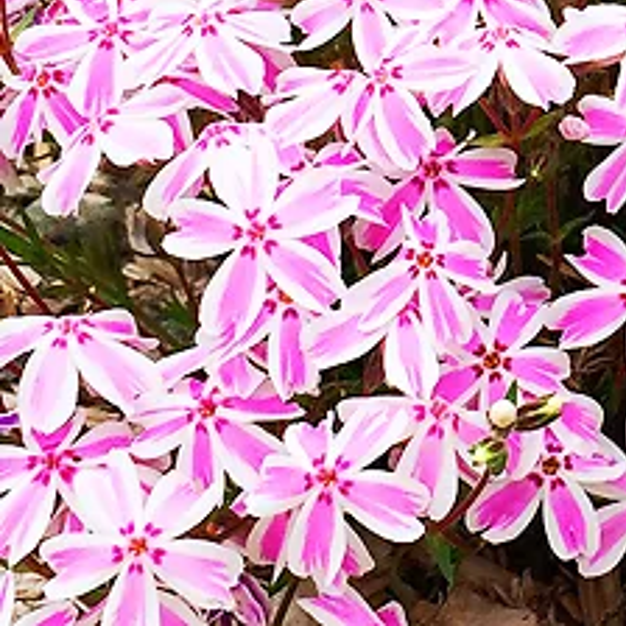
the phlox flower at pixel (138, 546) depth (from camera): 0.309 meters
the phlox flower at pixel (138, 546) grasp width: 0.019 meters
